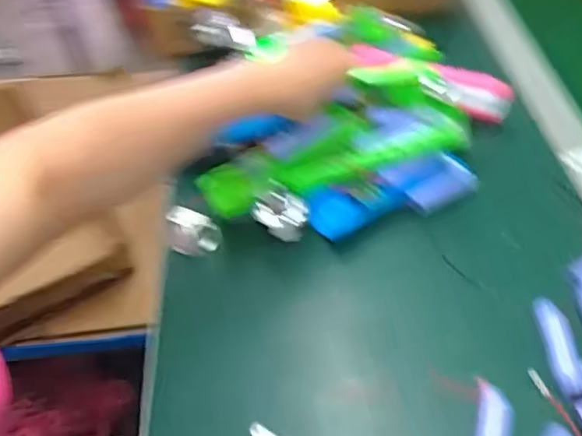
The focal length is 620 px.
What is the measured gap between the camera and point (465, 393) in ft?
1.473

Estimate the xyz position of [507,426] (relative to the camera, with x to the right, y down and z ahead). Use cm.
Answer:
(14.8, 14.3, 42.9)

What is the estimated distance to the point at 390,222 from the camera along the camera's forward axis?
1.892 feet

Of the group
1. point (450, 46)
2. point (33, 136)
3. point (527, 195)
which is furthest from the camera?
point (450, 46)

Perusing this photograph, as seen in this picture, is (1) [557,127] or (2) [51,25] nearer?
(1) [557,127]

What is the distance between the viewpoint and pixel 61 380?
0.964 m

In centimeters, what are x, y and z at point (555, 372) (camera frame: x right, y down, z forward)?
(18.9, 11.1, 44.9)

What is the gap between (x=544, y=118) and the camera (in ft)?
3.148

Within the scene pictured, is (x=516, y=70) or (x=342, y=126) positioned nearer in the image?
(x=342, y=126)

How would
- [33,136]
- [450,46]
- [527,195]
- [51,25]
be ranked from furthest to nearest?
[51,25] > [450,46] > [527,195] > [33,136]

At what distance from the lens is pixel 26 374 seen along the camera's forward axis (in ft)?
3.163

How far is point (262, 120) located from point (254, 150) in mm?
31

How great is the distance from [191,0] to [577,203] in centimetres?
54.0

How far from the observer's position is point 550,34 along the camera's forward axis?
904 mm

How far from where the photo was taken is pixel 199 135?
0.493 metres

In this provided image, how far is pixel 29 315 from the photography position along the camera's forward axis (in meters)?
0.724

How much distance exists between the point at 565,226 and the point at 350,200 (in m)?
0.188

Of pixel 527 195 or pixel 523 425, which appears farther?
pixel 527 195

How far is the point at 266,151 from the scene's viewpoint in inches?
23.16

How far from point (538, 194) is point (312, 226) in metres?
0.209

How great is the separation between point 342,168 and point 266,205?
7.9 cm

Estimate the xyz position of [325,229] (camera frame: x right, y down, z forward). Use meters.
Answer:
(0.031, 0.010, 0.572)

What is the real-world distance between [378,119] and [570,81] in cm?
48.4
